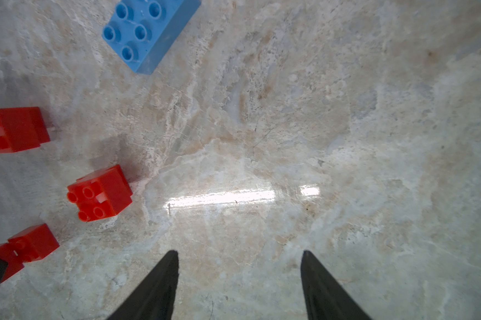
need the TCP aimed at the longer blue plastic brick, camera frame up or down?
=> up
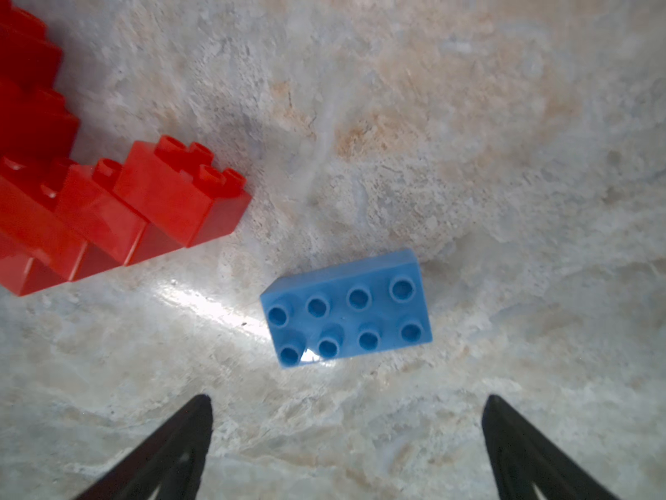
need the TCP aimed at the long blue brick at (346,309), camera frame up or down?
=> up
